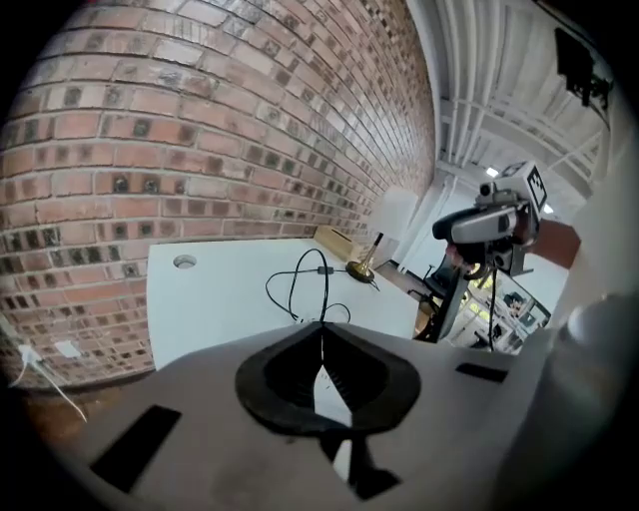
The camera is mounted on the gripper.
Which one is closer up, pixel [219, 272] or pixel [377, 132]? Use a full sentence.
=> Between pixel [219, 272] and pixel [377, 132], the one more in the foreground is pixel [219, 272].
Is it the case that pixel [383, 176] is closer to the camera than pixel [298, 228]? Write 1 for yes and 0 for no.
=> 0
depth of pixel [223, 192]
Use a full sentence.
=> From the look of it, pixel [223, 192] is 37.0 cm from the camera.
Camera-to-pixel [415, 132] range? Tell me briefly.
=> Pixel [415, 132] lies at roughly 101.1 cm from the camera.
How much distance separates the camera from pixel [205, 237]? Tell me briefly.
=> Along the camera's viewing axis, pixel [205, 237] is 39.5 cm out.
Distance of pixel [383, 176] relative to pixel [298, 228]? Use a full sentence.
=> The vector from pixel [298, 228] to pixel [383, 176] has a length of 80.9 cm.
